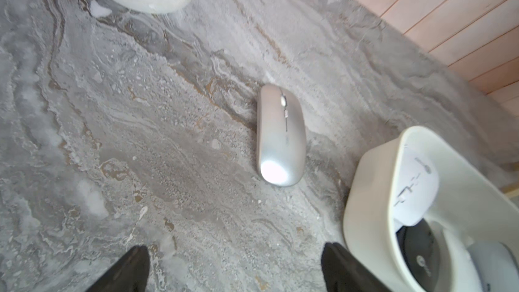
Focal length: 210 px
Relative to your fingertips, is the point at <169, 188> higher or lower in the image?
higher
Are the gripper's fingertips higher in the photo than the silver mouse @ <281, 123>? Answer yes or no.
no
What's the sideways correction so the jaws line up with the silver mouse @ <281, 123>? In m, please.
0.05 right
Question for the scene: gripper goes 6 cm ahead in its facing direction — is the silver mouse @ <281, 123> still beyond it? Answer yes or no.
yes
